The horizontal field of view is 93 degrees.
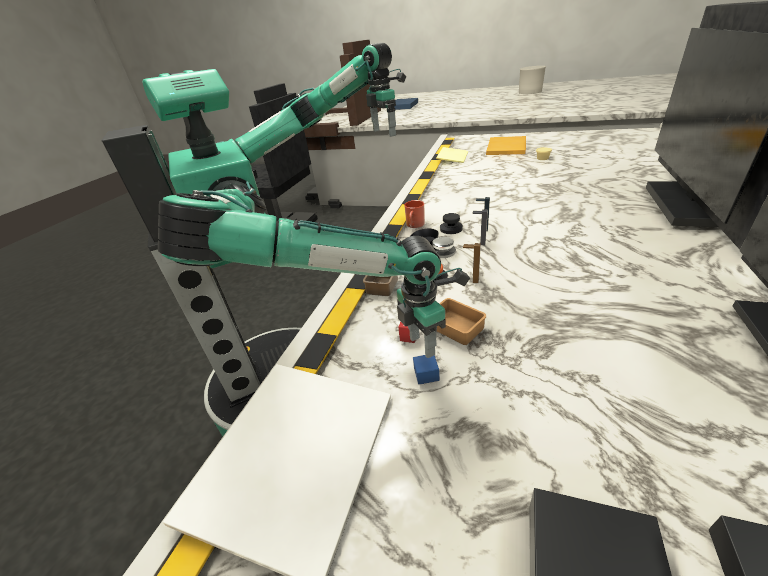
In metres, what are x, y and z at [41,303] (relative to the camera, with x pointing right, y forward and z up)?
(-2.618, 2.788, -0.118)

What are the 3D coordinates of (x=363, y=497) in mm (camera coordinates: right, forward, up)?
(-35, 630, -362)

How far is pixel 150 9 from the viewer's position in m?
5.403

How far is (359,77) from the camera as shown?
1153 mm

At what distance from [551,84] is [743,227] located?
3.725 meters

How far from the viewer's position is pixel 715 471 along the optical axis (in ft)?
1.982

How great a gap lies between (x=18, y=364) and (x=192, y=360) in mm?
1138

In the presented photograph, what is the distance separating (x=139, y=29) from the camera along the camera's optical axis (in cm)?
562.7

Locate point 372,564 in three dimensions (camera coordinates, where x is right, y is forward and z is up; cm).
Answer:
(-1.7, 54.9, -41.6)

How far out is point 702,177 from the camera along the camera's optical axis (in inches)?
46.16

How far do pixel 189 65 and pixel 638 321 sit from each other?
703.2cm

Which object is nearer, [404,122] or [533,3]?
[404,122]

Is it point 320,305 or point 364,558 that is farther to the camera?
point 320,305

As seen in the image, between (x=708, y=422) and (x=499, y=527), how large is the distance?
45.0 cm

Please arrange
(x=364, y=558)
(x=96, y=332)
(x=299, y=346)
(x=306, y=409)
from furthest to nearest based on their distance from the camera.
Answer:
(x=96, y=332), (x=299, y=346), (x=306, y=409), (x=364, y=558)

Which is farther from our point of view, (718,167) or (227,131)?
(227,131)

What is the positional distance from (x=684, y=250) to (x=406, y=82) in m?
4.680

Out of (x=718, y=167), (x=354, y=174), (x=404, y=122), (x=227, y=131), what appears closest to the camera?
(x=718, y=167)

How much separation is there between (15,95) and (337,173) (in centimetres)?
477.9

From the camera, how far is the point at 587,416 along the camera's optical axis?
0.710 metres

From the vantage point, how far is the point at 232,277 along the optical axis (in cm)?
280.2

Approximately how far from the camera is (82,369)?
2.114 m

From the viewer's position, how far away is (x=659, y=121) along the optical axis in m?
2.599
